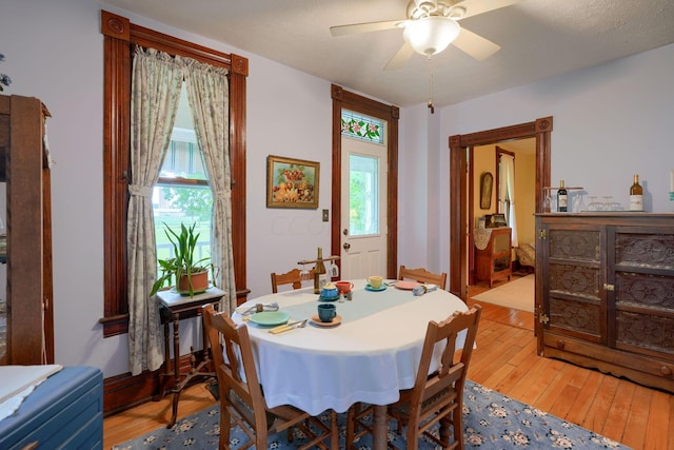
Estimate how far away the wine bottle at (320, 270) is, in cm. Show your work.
Endpoints: (319, 246), (318, 293)
Physical span ≈ 31.9 cm
Span in pixels = √((319 - 318)² + (293 - 246)²) = 47 px
Focal length ≈ 320 px
Distance from the camera = focal length × physical span / span in pixels = 320 × 31.9 / 47 = 217.2 cm
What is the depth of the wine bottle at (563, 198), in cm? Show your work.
Endpoints: (562, 179), (562, 212)
Physical span ≈ 31.7 cm
Span in pixels = 212 - 179 = 33 px
Distance from the camera = focal length × physical span / span in pixels = 320 × 31.7 / 33 = 307.4 cm
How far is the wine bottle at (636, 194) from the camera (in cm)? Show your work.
Endpoints: (636, 174), (636, 211)
Physical span ≈ 30.8 cm
Span in pixels = 211 - 174 = 37 px
Distance from the camera = focal length × physical span / span in pixels = 320 × 30.8 / 37 = 266.4 cm
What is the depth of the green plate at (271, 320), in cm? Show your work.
Endpoints: (249, 319), (289, 318)
Physical span ≈ 20.3 cm
Span in pixels = √((289 - 249)² + (319 - 318)²) = 40 px
Distance from the camera = focal length × physical span / span in pixels = 320 × 20.3 / 40 = 162.4 cm
